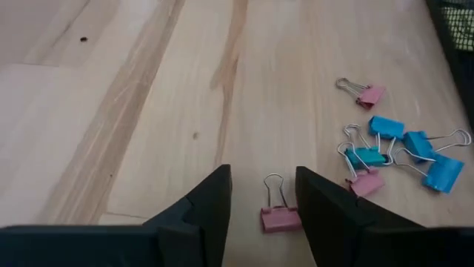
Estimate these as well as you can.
### How much left-right adjustment before the fingers are lined up with the pink binder clip at (280, 217)?
right by 0.7 cm

### In 3D, how far are the fingertips from the small blue binder clip at (445, 169)?
[A] 4.2 cm
[B] 8.2 cm
[B] 8.2 cm

### wrist cam: the pink binder clip at (280, 217) above or below the jaws' center line, how far
down by 1.1 cm

